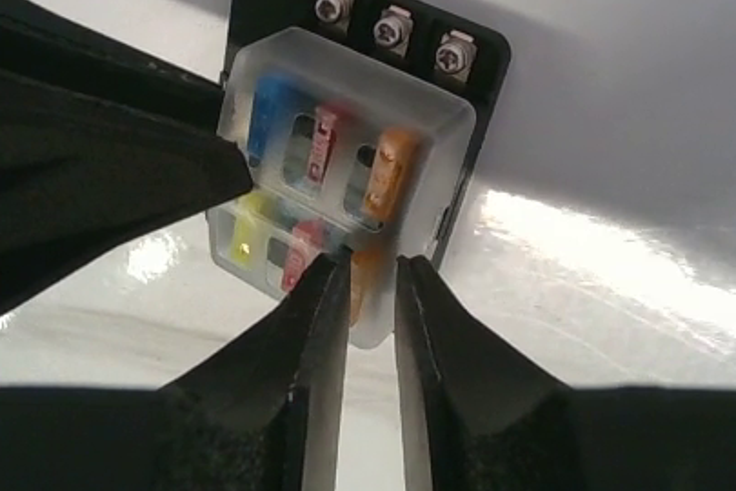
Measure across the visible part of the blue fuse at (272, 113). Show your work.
True span ≈ 1.8 cm
Opposite edges: (264, 156), (280, 77)
Span in the image = √((280 − 264)² + (156 − 77)²) = 81 px
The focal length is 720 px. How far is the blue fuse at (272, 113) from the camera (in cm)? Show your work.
Depth = focal length × true span / span in the image = 720 × 1.8 / 81 = 16.0 cm
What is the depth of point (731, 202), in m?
0.141
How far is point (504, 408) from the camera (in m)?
0.071
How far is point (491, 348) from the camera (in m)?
0.092
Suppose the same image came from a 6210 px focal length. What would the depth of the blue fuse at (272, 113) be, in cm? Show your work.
Depth = focal length × true span / span in the image = 6210 × 1.8 / 81 = 138.0 cm
